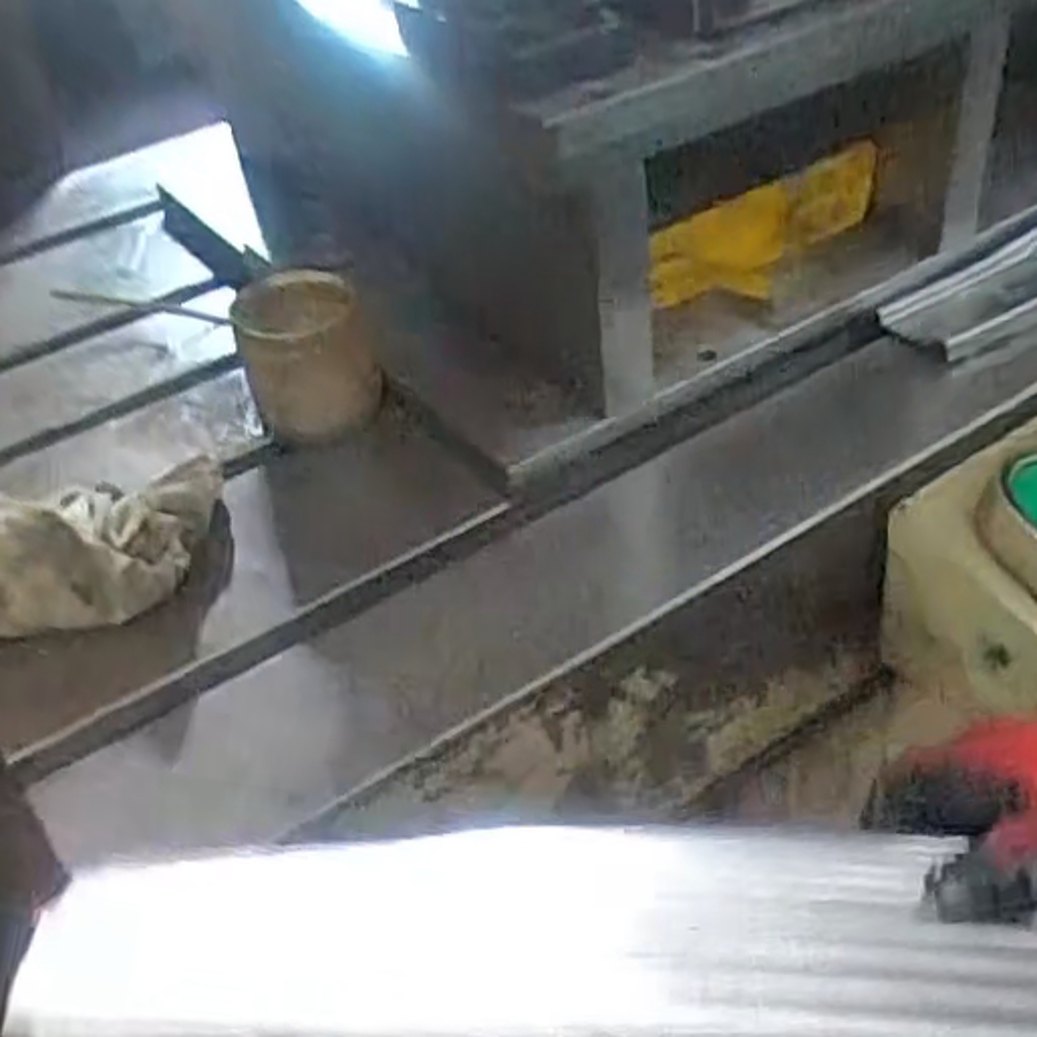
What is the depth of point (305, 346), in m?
0.774
